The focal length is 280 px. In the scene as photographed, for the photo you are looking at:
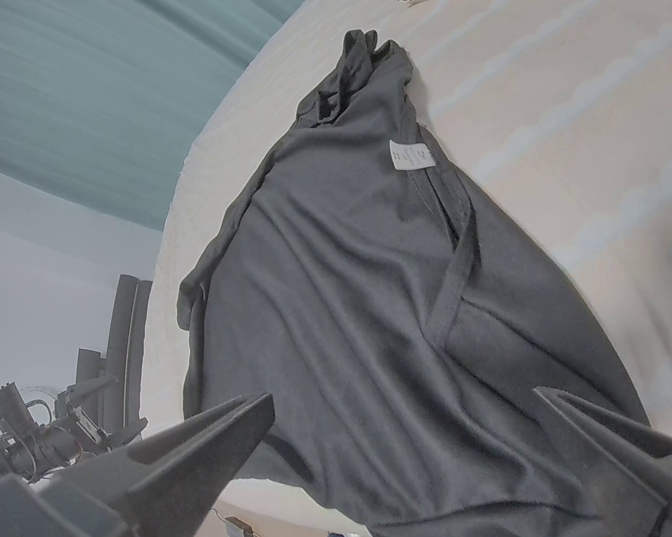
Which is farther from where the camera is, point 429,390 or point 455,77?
point 455,77

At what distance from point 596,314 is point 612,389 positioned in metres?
0.036

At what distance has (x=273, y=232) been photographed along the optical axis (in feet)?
1.095

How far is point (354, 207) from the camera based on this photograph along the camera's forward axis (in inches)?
9.15

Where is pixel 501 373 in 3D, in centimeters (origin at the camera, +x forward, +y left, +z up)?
(11.1, -7.4, -5.0)

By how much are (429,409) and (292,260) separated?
19.5cm

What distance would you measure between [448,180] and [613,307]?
121 mm

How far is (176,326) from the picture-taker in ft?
1.909

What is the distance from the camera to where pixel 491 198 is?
0.150m

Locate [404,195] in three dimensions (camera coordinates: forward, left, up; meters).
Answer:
(0.192, -0.048, 0.052)

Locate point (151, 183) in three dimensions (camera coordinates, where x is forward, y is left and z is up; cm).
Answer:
(199.8, 145.9, 62.9)

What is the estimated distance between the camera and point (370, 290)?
0.193 m

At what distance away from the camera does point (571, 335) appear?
3.60 inches

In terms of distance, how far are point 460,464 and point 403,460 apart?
3.5 centimetres

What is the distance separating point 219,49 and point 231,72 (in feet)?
0.469

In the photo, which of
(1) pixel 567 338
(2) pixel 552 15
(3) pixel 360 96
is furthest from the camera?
(3) pixel 360 96

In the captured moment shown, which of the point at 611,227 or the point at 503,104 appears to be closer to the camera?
the point at 611,227

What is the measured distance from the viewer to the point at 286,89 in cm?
49.8

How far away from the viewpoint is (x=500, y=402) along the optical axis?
0.108m

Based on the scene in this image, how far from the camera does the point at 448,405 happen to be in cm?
13.0

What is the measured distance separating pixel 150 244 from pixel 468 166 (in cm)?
282.3

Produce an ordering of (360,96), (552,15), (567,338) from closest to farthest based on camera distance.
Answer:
(567,338) → (552,15) → (360,96)
